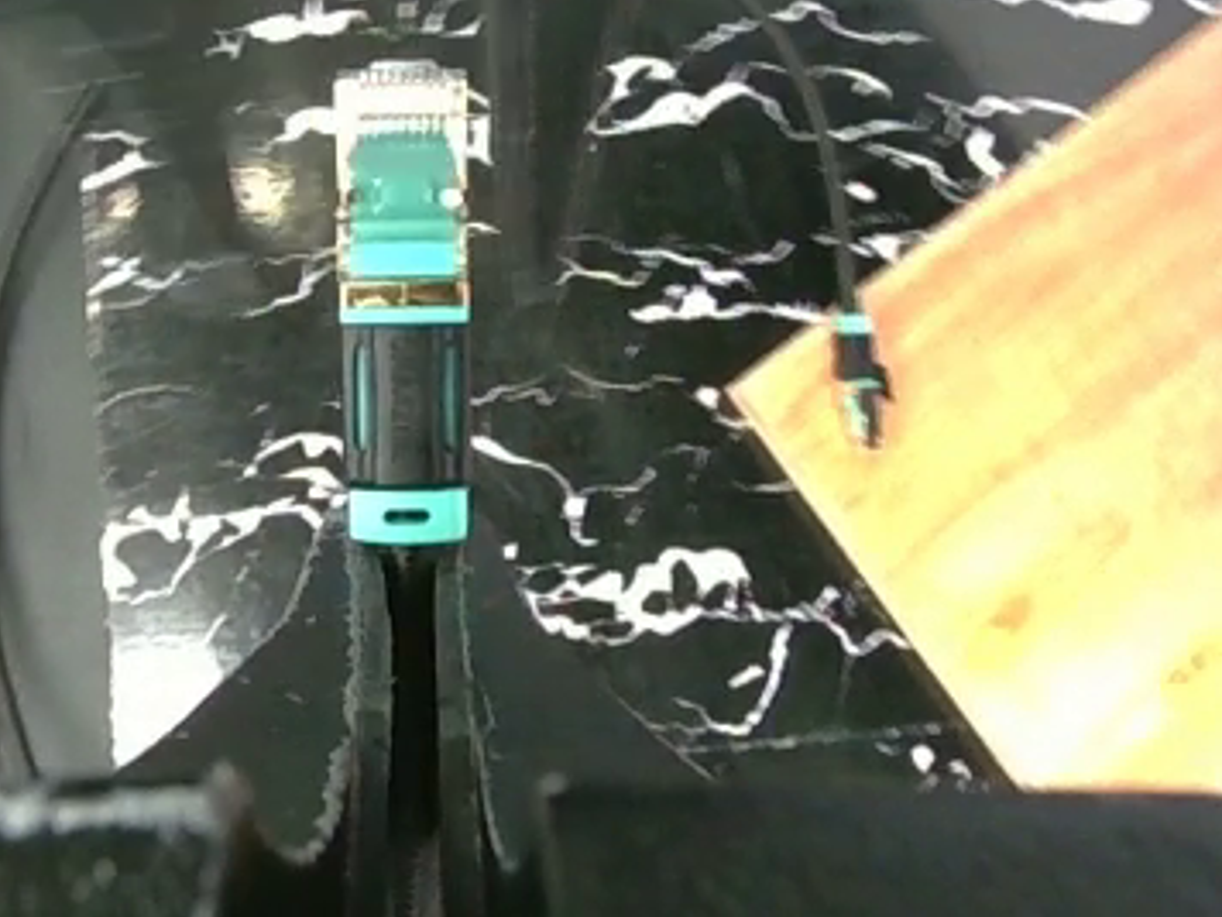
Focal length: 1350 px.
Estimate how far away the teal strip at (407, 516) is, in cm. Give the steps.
True size ~ 1.1 cm
Edge pixels: (351, 516), (468, 516)
Size in pixels = 468 - 351 = 117 px
Distance = focal length * true size / size in pixels = 1350 * 1.1 / 117 = 12.7 cm
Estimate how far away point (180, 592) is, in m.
0.416
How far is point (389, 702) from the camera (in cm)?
11.0
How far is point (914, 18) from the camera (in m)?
0.469
